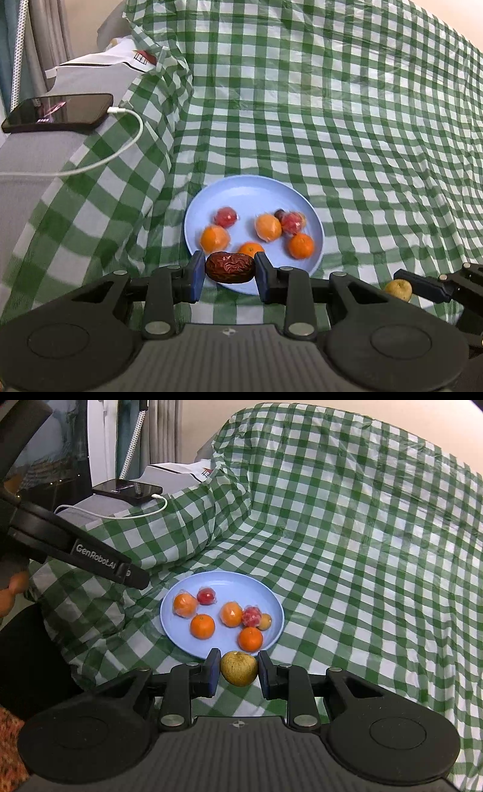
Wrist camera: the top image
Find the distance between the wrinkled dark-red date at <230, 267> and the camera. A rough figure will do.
13 centimeters.
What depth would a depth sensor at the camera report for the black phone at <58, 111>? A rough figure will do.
23 centimeters.
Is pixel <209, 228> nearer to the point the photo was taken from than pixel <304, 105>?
Yes.
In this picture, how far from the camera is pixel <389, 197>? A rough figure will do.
45 centimeters.
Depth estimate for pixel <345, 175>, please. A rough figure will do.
47 centimeters.
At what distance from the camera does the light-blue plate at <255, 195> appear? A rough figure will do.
39 centimeters.
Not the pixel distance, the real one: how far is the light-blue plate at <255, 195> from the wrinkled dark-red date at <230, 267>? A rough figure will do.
26 centimeters.
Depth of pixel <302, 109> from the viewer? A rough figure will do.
59 centimeters.
